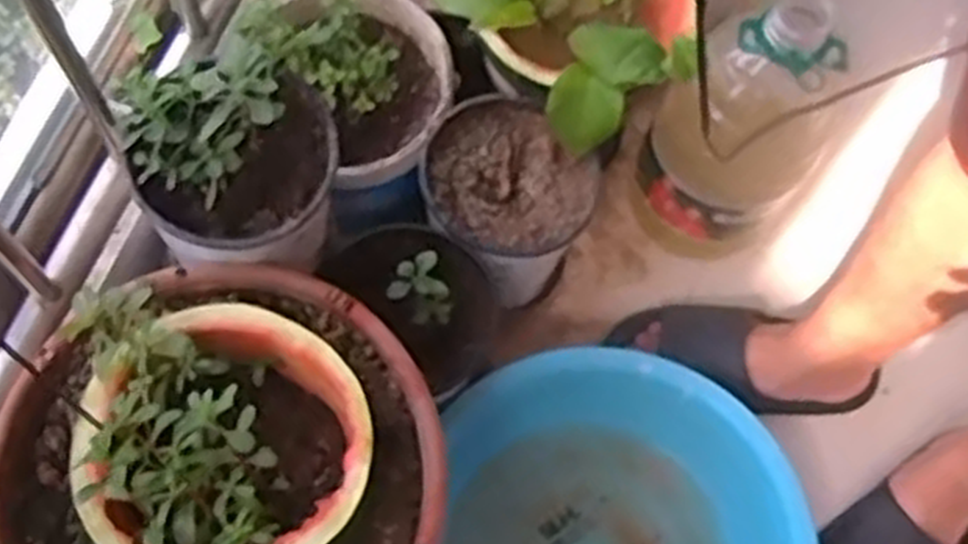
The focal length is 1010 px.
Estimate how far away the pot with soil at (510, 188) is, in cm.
96.7
